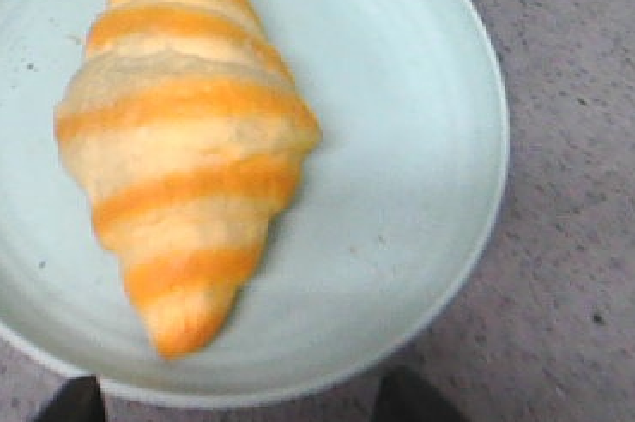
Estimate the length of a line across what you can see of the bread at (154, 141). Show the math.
Physical span ≈ 7.7 cm
Endpoints: (77, 182), (290, 71)
Apparent span = √((290 - 77)² + (182 - 71)²) = 240 px
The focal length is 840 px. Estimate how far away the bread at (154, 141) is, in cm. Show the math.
Depth = focal length · physical span / apparent span = 840 · 7.7 / 240 = 26.9 cm
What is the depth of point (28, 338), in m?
0.245
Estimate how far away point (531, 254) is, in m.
0.301
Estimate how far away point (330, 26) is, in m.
0.319
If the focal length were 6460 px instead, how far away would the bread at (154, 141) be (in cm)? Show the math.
Depth = focal length · physical span / apparent span = 6460 · 7.7 / 240 = 207.3 cm
